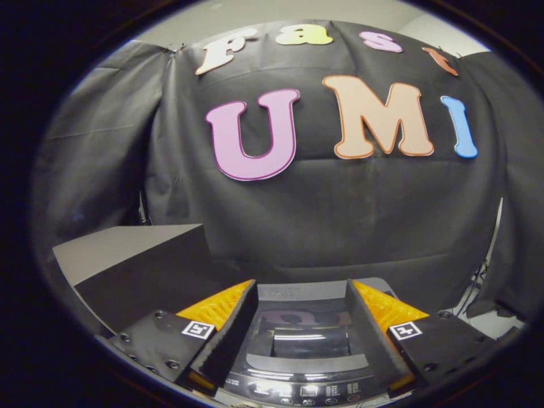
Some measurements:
The distance from the camera to point x=247, y=254 is 56 cm.
A straight line from point x=172, y=160 to point x=247, y=254 would be 44 cm long.
In this image, point x=172, y=160 is behind point x=413, y=183 by roughly 15 cm.
The z-distance from the camera to point x=314, y=146 is 46 cm.
The distance from the camera to point x=292, y=234 is 51 cm.
